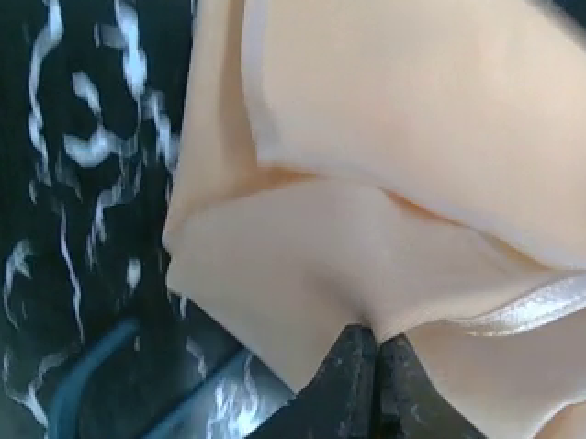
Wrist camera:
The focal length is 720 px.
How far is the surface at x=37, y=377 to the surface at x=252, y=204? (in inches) Approx. 3.8 inches.
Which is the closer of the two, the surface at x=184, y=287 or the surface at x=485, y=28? The surface at x=184, y=287.
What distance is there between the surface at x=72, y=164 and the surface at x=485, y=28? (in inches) Approx. 7.2 inches.
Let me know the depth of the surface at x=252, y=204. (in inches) Approx. 10.4 inches.
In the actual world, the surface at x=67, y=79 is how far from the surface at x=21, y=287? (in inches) Approx. 3.0 inches.
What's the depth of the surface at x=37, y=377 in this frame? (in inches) Approx. 10.3 inches.
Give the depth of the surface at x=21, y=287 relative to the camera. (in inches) Approx. 10.4 inches.
